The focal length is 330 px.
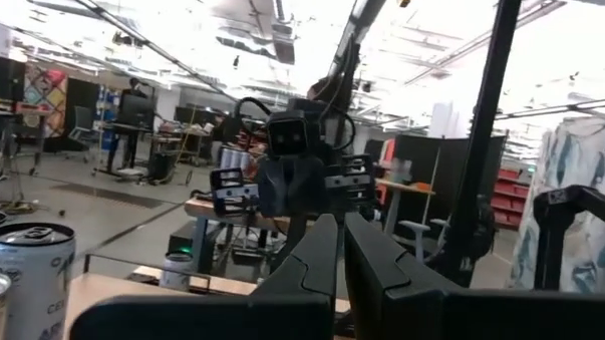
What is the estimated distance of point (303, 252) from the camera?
76mm

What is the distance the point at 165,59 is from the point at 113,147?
159.8 cm

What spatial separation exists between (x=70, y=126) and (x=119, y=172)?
3.173 ft

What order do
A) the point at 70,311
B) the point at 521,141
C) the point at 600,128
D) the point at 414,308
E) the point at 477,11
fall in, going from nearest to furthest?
the point at 414,308, the point at 70,311, the point at 600,128, the point at 477,11, the point at 521,141

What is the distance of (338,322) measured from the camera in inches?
29.69

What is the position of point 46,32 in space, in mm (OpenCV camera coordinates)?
(-3687, -1982, 4729)

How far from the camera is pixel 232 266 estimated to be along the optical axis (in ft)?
8.956

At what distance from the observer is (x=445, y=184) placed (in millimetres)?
3854

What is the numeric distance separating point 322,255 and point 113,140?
19.217ft

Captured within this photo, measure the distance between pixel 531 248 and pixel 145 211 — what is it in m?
4.014

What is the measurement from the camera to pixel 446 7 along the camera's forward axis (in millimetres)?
3660

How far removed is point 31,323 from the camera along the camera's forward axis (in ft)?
0.831

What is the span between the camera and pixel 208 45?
5.026m

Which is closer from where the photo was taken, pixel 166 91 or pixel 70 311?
pixel 70 311

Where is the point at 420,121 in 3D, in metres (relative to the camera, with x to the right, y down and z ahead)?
(1.849, -0.752, 5.045)

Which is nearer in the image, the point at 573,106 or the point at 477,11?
the point at 477,11

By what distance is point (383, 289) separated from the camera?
6.1 centimetres

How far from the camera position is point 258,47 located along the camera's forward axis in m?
5.053

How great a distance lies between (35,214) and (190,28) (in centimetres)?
323.9

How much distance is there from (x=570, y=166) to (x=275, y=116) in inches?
100.85

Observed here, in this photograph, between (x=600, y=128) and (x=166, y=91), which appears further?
(x=166, y=91)

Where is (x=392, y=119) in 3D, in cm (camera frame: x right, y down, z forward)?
(142.2, -78.9, 510.2)

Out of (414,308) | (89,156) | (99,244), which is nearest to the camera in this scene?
(414,308)
